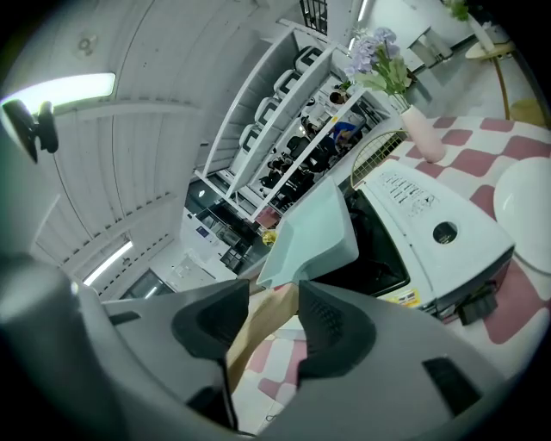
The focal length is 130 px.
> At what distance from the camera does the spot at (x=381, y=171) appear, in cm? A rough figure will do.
approximately 20cm
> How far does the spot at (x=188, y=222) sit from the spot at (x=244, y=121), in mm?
approximately 4283mm
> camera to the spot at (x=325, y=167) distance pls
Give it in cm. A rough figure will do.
approximately 234cm
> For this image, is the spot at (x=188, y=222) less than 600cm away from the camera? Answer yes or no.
yes
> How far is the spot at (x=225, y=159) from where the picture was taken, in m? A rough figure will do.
approximately 1.74m
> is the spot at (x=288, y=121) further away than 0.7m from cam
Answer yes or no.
yes
